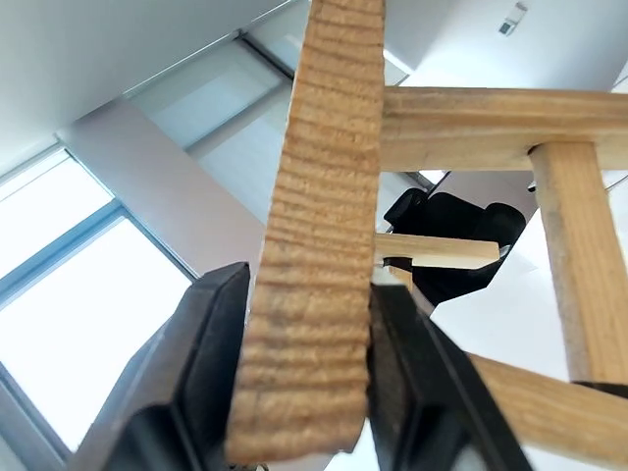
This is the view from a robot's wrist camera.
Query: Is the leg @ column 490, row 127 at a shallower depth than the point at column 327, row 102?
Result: No.
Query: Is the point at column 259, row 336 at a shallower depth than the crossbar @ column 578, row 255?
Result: Yes.
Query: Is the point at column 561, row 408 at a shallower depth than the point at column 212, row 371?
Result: No.
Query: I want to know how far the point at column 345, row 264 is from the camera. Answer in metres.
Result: 0.08
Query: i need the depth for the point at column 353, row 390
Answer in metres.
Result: 0.07
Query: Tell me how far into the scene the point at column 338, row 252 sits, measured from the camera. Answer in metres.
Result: 0.08
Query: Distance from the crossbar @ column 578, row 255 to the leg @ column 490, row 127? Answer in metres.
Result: 0.06
